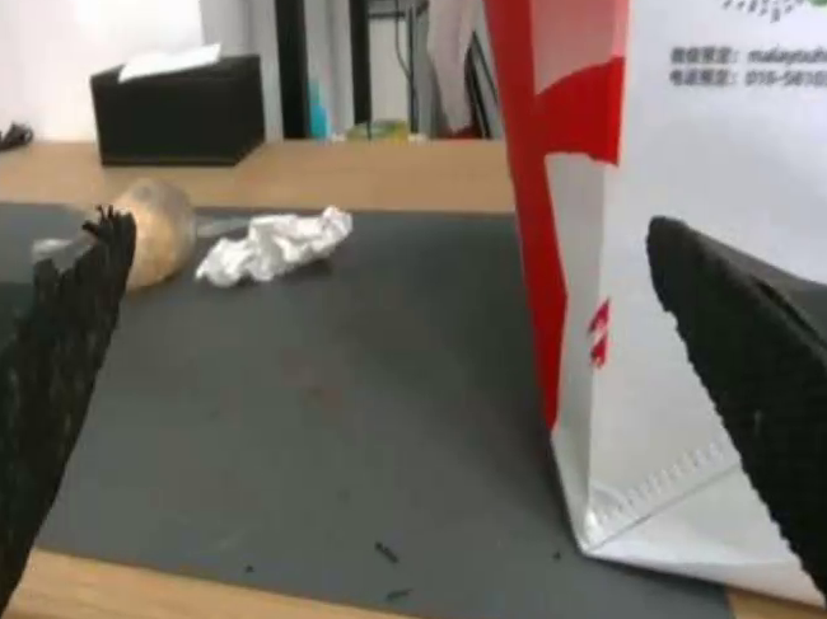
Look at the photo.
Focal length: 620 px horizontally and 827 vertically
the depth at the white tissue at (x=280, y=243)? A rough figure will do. 0.51 meters
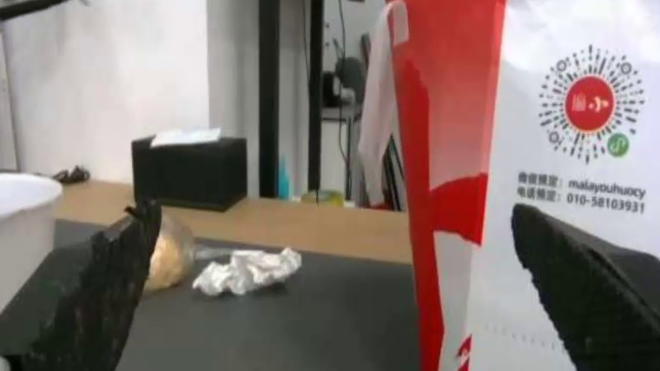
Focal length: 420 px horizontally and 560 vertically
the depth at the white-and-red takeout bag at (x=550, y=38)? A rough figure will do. 0.21 meters
